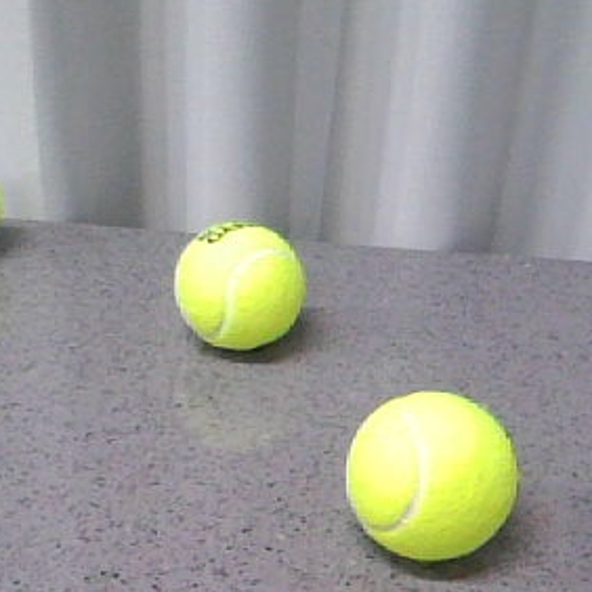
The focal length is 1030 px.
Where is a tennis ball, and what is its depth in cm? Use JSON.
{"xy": [431, 467], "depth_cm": 37.8}
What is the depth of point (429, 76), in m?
0.62
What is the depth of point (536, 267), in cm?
66.2
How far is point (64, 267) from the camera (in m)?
0.62
